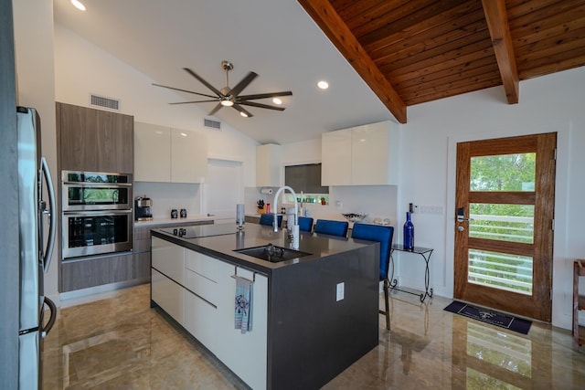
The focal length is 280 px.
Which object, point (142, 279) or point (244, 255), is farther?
point (142, 279)

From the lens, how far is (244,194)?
6.14 meters

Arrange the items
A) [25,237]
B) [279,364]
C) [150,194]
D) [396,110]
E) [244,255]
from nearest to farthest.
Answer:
[25,237] → [279,364] → [244,255] → [396,110] → [150,194]

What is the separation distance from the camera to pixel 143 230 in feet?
13.6

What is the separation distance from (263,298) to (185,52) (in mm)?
3559

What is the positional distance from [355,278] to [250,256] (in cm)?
85

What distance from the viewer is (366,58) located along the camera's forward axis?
331cm

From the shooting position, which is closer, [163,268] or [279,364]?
[279,364]

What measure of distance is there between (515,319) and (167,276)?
12.4 ft

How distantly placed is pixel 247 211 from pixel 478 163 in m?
4.40

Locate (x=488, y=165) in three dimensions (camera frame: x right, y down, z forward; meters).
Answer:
(2.36, -0.35, 3.41)

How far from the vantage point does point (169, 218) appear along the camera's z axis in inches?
192

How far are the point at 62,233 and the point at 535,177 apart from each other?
5.51 m

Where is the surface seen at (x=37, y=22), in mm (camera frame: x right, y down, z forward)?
(-2839, -1920, 3139)

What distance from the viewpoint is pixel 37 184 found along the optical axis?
3.76 ft

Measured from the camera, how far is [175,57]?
4.02 metres

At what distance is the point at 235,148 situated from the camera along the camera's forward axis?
5.87 metres

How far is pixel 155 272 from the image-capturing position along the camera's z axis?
125 inches

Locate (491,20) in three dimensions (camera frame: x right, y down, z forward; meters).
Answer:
(1.62, -1.42, 2.29)

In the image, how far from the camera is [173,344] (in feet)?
8.39

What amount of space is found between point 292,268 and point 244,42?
2.77 meters

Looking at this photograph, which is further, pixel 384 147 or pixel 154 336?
pixel 384 147

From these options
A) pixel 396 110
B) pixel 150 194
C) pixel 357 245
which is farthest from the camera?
pixel 150 194
